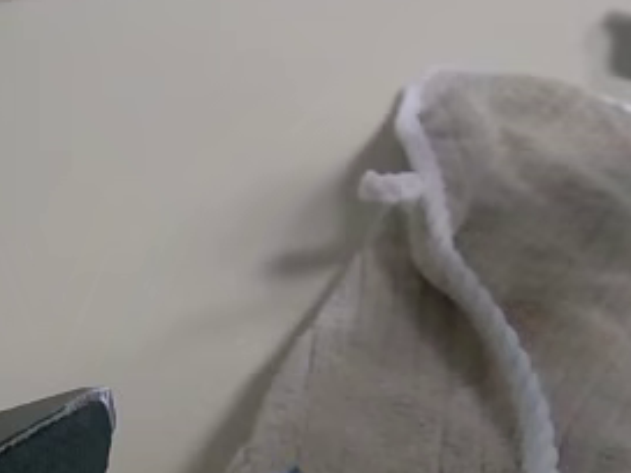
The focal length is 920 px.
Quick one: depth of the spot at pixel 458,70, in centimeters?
53.7 centimeters
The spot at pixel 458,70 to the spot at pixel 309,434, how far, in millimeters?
316 millimeters
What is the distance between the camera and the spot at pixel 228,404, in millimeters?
288 millimeters
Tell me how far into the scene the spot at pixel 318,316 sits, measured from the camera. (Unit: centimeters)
32.8 centimeters
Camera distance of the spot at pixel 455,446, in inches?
10.9 inches
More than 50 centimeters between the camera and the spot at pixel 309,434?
no
